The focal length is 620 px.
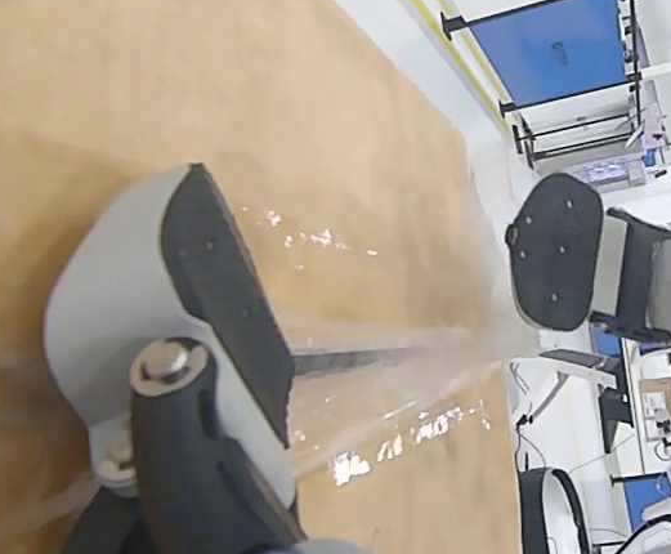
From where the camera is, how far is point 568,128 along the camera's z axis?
491.9cm

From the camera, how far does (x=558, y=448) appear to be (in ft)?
12.063

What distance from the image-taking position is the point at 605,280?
24.5cm

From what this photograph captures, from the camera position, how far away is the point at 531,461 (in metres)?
3.279

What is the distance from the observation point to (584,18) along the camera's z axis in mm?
3344

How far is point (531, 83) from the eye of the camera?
4109 mm
